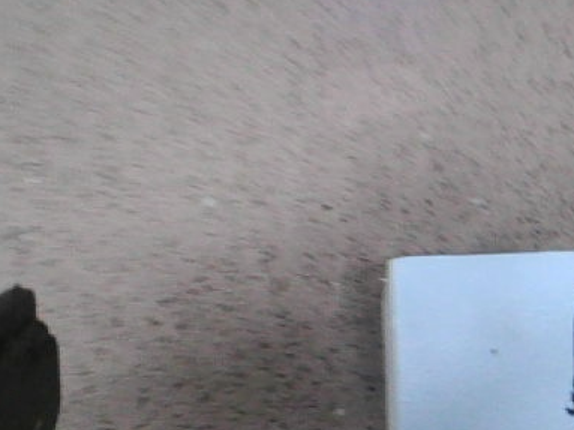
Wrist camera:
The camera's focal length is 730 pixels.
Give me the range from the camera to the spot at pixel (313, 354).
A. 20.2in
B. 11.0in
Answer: B
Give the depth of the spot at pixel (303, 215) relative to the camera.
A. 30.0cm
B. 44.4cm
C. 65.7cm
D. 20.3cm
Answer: A
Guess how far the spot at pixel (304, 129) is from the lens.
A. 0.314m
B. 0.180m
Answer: A
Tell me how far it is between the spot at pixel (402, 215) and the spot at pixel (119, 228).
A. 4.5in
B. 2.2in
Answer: A
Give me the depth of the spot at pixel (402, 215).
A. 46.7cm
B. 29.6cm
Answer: B
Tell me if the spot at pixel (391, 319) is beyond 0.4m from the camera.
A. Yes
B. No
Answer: B
